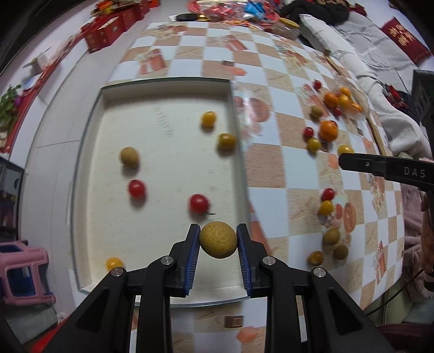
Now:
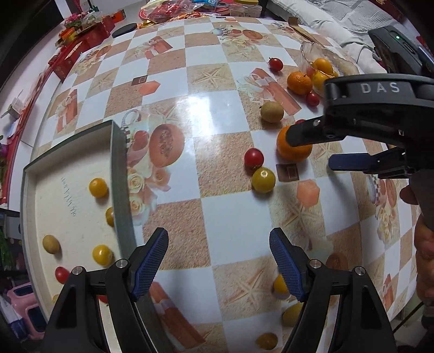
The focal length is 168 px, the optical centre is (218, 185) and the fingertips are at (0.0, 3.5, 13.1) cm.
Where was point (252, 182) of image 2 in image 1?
[308, 145]
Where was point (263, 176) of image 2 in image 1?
[315, 141]
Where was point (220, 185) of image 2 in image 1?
[290, 141]
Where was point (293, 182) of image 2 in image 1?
[326, 153]
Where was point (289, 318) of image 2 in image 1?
[328, 240]
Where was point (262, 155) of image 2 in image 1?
[313, 131]
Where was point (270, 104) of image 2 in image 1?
[317, 107]
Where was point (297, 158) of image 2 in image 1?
[329, 139]
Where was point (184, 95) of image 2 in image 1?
[265, 85]
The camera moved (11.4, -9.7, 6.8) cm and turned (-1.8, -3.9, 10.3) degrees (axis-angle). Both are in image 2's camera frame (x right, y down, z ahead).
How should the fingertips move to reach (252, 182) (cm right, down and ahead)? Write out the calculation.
Match in image 1: (308, 145)
Lens distortion: too large to triangulate
Depth by eye: about 15.5 cm
Right of the camera = (x - centre x) * depth / focal length = (252 - 218) * 15.5 / 168 = 3.1 cm
Down from the camera = (y - centre y) * depth / focal length = (182 - 185) * 15.5 / 168 = -0.3 cm
Offset = (right, down, depth) - fingertips = (3.1, -0.3, 15.5) - (0.0, 3.5, 13.1) = (3.1, -3.8, 2.4) cm
Would the fingertips close on that exact spot? no
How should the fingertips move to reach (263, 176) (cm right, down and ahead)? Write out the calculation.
Match in image 1: (315, 141)
Lens distortion: too large to triangulate
Depth by eye: about 14.7 cm
Right of the camera = (x - centre x) * depth / focal length = (263 - 218) * 14.7 / 168 = 3.9 cm
Down from the camera = (y - centre y) * depth / focal length = (176 - 185) * 14.7 / 168 = -0.8 cm
Offset = (right, down, depth) - fingertips = (3.9, -0.8, 14.7) - (0.0, 3.5, 13.1) = (3.9, -4.3, 1.6) cm
Would the fingertips close on that exact spot? no
